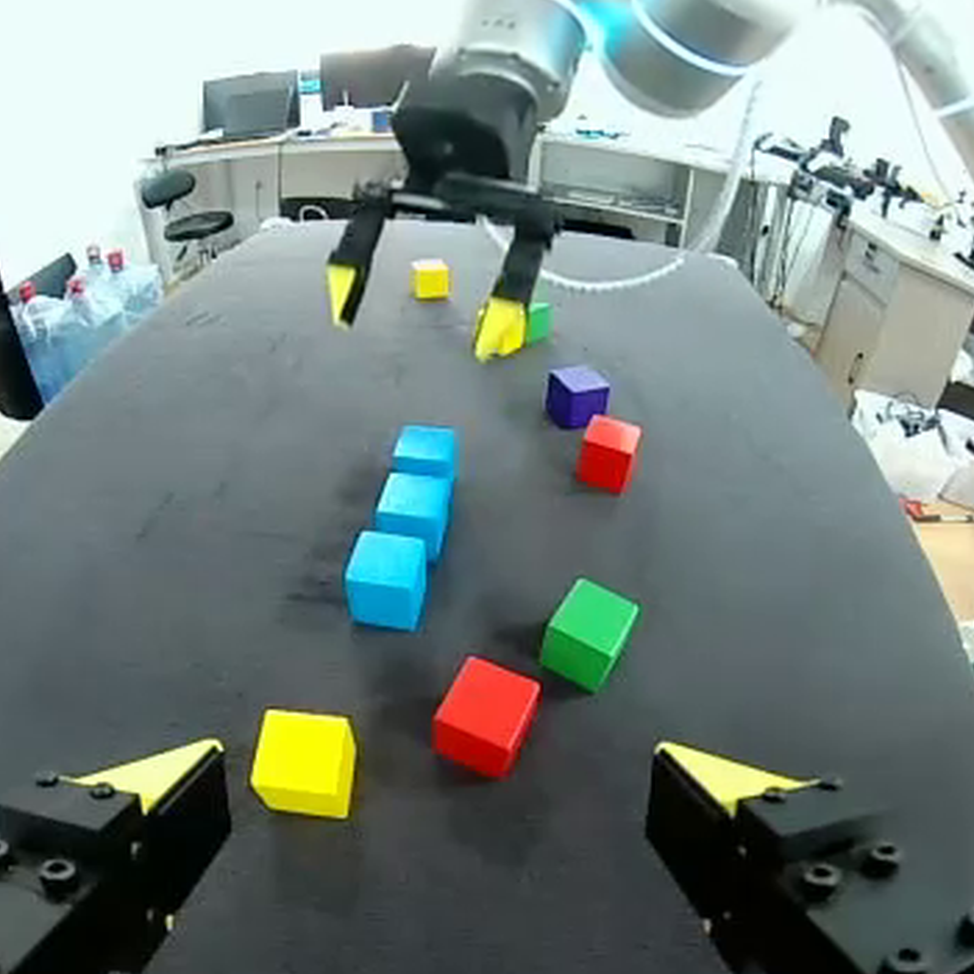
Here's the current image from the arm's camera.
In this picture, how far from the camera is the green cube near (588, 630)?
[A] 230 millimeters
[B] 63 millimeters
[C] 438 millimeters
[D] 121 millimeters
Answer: A
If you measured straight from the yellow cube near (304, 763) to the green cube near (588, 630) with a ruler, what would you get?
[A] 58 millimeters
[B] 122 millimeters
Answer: B
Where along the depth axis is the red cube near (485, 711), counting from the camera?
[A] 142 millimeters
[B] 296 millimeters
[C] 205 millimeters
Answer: C
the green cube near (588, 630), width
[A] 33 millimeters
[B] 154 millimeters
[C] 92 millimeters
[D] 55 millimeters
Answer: A
